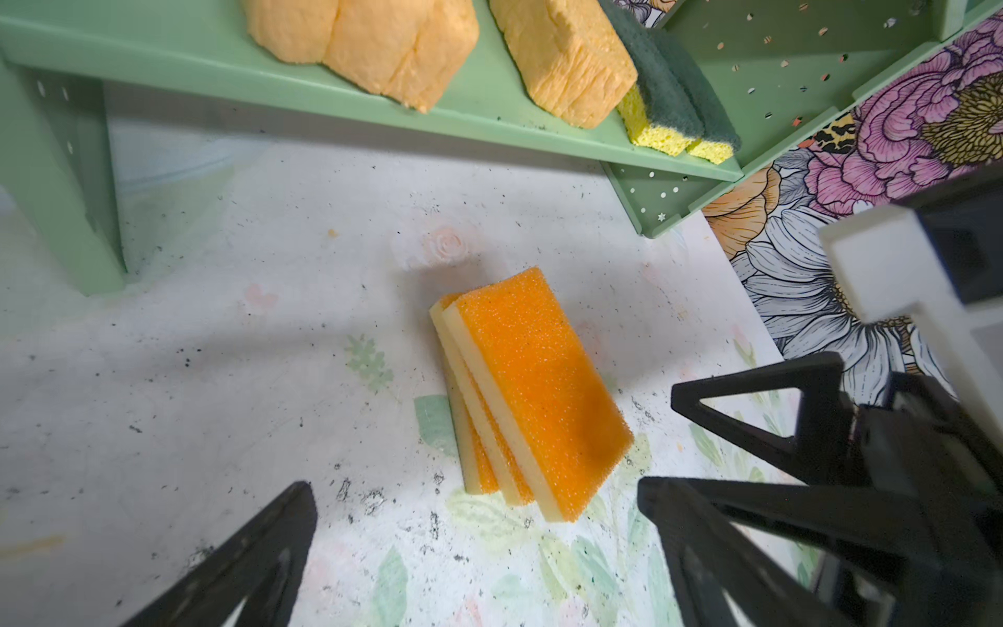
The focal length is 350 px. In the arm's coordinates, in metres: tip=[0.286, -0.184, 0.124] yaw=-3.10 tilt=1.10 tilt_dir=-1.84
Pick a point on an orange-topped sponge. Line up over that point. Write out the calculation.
Orange-topped sponge: at (562, 425)
Going straight down, the gripper lands at: (368, 519)
Gap right in the image ≈ 0.077 m
Gap up in the image ≈ 0.039 m
Image right, in the arm's axes = (cos(yaw), sin(yaw)) = (cos(-3.10), sin(-3.10)) = (-0.999, -0.042)
Image up, in the arm's axes = (-sin(yaw), cos(yaw)) = (0.042, -0.999)
Move = gap right × image right + gap up × image up = 0.077 × (-0.999, -0.042) + 0.039 × (0.042, -0.999) = (-0.075, -0.042) m
Target = tip + move = (0.286, -0.184) + (-0.075, -0.042) = (0.211, -0.226) m
Distance to move = √((-0.075)² + (-0.042)²) = 0.086 m
Lined up already (within 0.02 m)? 0.086 ≥ 0.02, so no
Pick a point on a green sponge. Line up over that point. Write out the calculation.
Green sponge: at (719, 144)
Going straight down, the gripper lands at: (368, 519)
Gap right in the image ≈ 0.206 m
Gap up in the image ≈ 0.248 m
Image right, in the arm's axes = (cos(yaw), sin(yaw)) = (cos(-3.10), sin(-3.10)) = (-0.999, -0.042)
Image up, in the arm's axes = (-sin(yaw), cos(yaw)) = (0.042, -0.999)
Move = gap right × image right + gap up × image up = 0.206 × (-0.999, -0.042) + 0.248 × (0.042, -0.999) = (-0.195, -0.256) m
Target = tip + move = (0.286, -0.184) + (-0.195, -0.256) = (0.091, -0.440) m
Distance to move = √((-0.195)² + (-0.256)²) = 0.322 m
Lined up already (within 0.02 m)? 0.322 ≥ 0.02, so no
